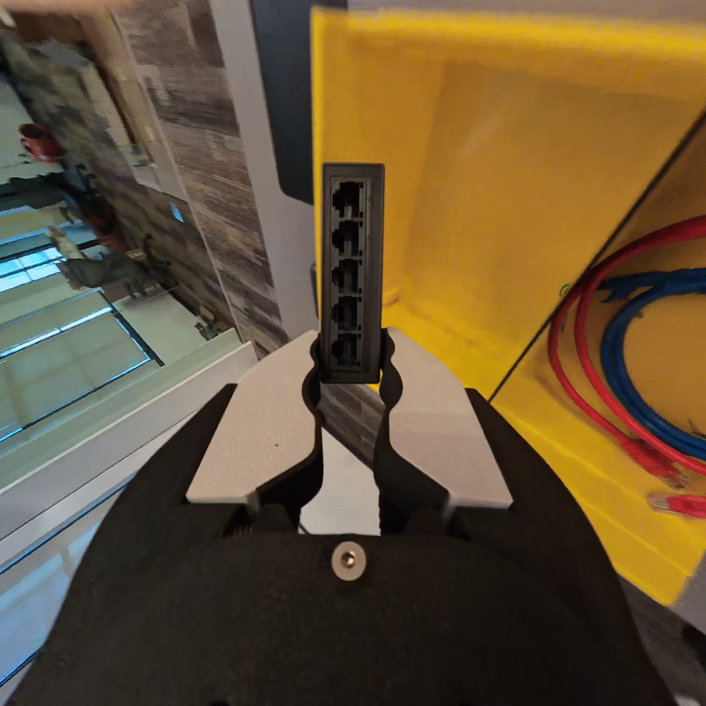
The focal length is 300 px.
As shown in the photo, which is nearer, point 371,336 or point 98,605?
point 98,605

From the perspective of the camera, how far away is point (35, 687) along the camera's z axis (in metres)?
0.040

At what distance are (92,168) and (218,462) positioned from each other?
559.7 cm

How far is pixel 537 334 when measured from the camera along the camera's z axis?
239 millimetres

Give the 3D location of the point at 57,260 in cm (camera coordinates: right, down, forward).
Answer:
(-495.5, -154.3, 496.1)

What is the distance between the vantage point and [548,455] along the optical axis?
21.9 centimetres

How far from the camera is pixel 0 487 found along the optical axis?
2.330 meters

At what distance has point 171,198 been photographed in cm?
256.4

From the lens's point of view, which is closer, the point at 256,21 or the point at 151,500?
the point at 151,500

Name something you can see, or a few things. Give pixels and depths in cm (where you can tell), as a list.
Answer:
- blue cord [626, 385]
- yellow plastic bin [496, 191]: 20.5 cm
- red cord [580, 385]
- switch [352, 273]: 11.8 cm

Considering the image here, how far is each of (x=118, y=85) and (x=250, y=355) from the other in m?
2.312

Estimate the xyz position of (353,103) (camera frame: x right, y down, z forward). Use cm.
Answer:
(0.0, -13.2, 15.6)

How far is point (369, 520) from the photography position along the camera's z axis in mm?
2342

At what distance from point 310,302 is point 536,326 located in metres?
0.311

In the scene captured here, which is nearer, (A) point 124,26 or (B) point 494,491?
(B) point 494,491

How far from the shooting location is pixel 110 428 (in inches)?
98.90

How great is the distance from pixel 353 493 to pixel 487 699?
270.4 cm

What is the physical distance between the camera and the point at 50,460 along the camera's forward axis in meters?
2.309
